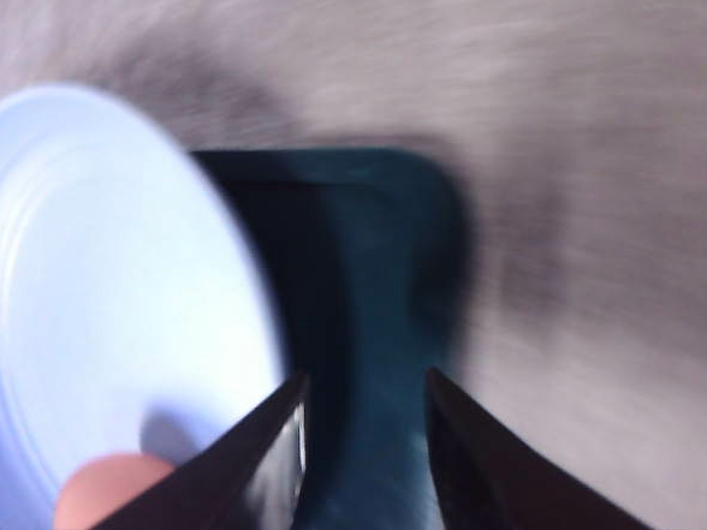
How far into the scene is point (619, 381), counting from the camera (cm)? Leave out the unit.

13.0

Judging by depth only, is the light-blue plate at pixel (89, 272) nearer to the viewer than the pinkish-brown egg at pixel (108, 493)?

nope

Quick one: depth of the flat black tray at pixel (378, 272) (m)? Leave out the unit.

0.157

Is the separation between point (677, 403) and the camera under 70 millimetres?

nope

